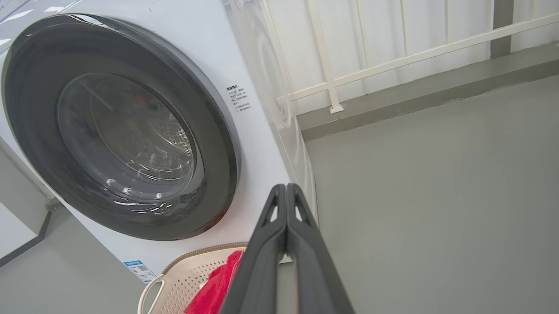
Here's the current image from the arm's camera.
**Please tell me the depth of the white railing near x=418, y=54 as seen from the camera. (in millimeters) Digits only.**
1254

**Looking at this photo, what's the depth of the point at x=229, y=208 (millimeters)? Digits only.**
562

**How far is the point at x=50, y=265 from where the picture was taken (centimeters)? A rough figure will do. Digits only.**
119

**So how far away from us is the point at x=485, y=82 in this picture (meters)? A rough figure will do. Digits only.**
1.14

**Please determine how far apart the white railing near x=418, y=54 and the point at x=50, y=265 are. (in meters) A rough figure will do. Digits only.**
2.29

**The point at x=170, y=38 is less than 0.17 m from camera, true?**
No

